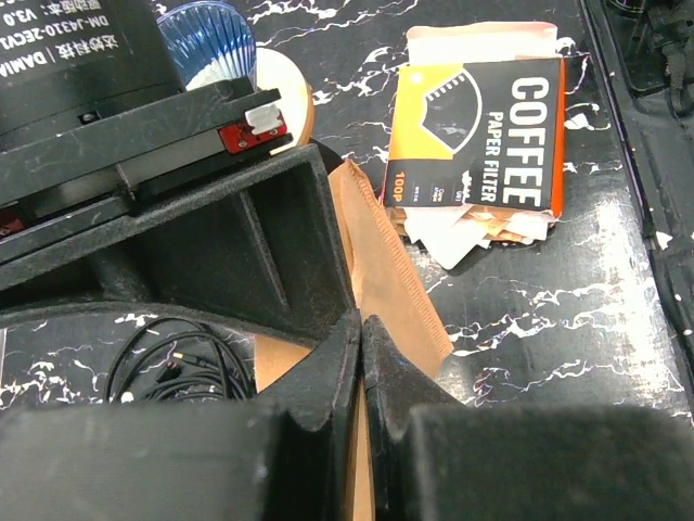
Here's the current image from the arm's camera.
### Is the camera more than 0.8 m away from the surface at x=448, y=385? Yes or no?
No.

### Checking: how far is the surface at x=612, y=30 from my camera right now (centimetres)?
It's roughly 40.2 cm from the lens.

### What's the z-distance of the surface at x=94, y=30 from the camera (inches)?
I'd say 4.7 in.

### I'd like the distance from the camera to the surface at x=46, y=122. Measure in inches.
The depth is 4.6 in.

